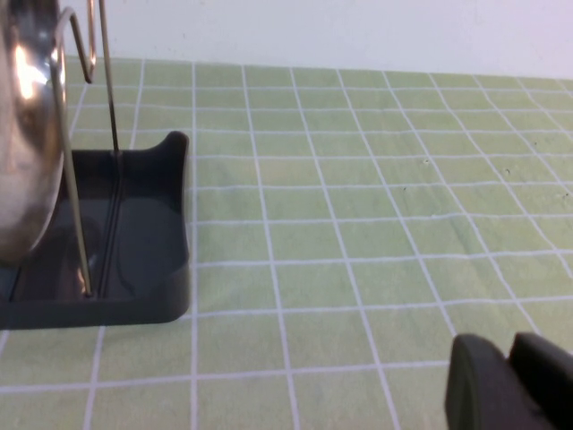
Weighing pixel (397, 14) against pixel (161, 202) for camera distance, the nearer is pixel (161, 202).
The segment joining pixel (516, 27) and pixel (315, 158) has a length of 10.9in.
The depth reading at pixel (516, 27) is 21.3in.
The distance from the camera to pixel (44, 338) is 10.9in.
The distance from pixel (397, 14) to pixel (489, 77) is 4.7in.
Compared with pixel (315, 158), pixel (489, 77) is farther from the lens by 5.5in.
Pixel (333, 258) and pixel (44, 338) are 6.7in apart.
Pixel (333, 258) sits 13.4in from the camera.
